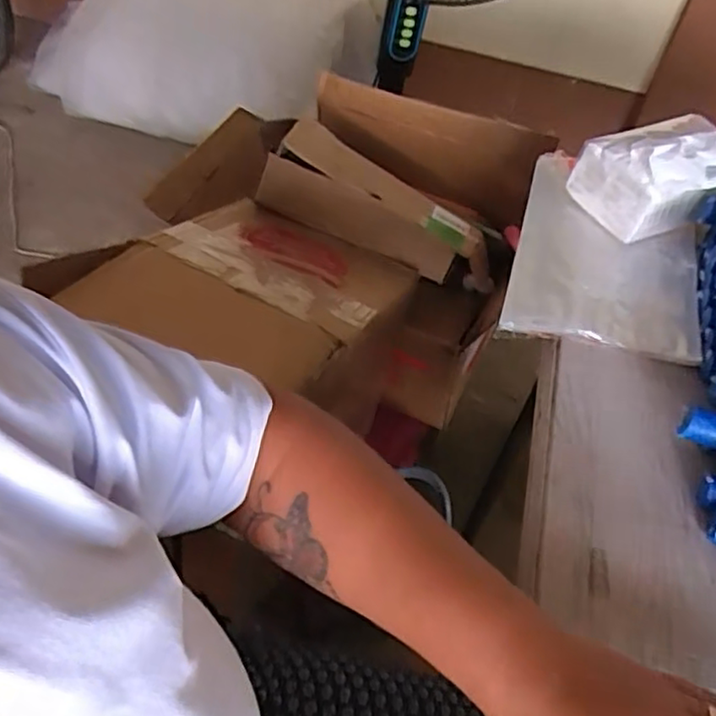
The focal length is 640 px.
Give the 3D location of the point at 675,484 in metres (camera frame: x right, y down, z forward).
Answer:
(0.213, 0.084, 0.430)

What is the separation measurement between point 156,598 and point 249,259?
1.768ft

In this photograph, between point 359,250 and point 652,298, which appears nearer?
point 652,298

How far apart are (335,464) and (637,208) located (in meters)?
0.37

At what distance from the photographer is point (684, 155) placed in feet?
1.75

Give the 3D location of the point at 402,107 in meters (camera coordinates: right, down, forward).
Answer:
(0.063, -0.356, 0.916)

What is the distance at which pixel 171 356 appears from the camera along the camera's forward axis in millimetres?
331

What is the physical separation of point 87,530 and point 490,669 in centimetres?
19.1

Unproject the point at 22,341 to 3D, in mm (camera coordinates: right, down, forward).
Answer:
(-129, -6, 248)

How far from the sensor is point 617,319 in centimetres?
51.9

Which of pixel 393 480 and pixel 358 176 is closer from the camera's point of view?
pixel 393 480

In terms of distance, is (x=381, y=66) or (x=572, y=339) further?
(x=381, y=66)

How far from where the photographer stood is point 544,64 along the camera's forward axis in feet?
6.49

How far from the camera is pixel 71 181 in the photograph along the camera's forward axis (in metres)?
1.92

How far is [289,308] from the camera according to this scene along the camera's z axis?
2.185 ft

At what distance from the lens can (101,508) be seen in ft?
0.78

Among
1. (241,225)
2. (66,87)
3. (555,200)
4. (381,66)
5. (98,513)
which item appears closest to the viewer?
(98,513)

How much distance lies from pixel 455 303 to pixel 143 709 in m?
0.76

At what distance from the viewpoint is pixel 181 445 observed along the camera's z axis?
0.30 meters

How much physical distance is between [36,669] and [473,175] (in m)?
0.85

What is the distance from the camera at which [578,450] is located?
451 millimetres

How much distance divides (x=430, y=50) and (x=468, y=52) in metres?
0.13

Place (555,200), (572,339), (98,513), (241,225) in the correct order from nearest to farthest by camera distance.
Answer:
(98,513)
(572,339)
(555,200)
(241,225)
